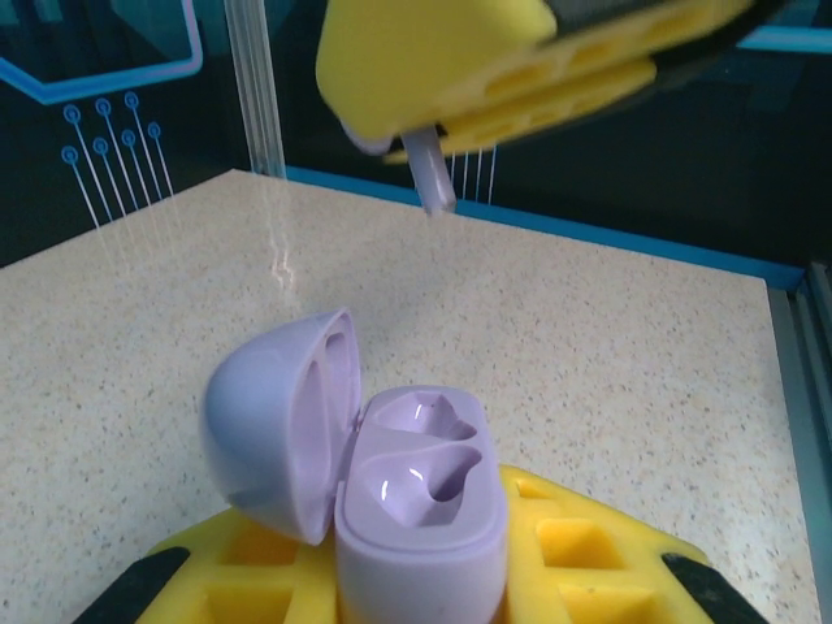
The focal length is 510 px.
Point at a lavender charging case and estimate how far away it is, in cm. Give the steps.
Pixel: (403, 473)
Edge pixels: (248, 343), (499, 601)
Size in the image = √((499 - 248)² + (601 - 343)²) = 360 px
Real size ≈ 4.2 cm
Distance from the camera = focal length · real size / size in the image = 510 · 4.2 / 360 = 6.0 cm
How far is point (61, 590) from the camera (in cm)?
25.0
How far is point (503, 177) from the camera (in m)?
0.65
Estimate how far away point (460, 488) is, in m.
0.07
